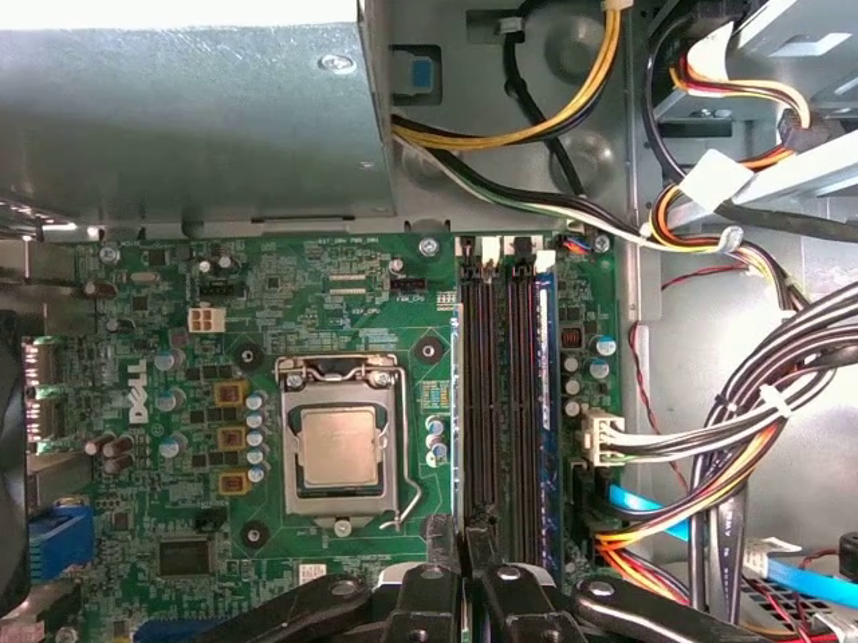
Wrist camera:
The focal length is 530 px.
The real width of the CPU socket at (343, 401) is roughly 5 cm.
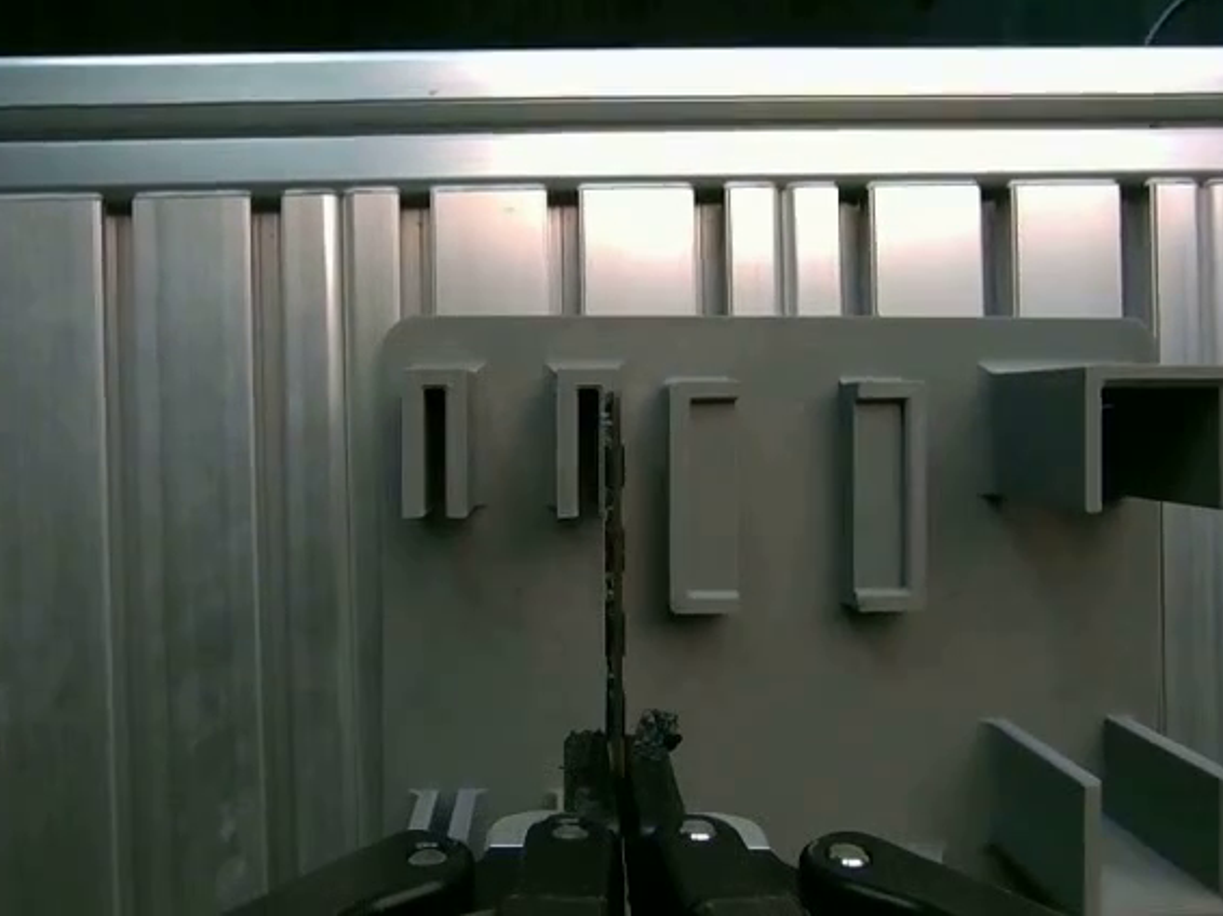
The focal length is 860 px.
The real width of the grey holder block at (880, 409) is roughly 2 cm.
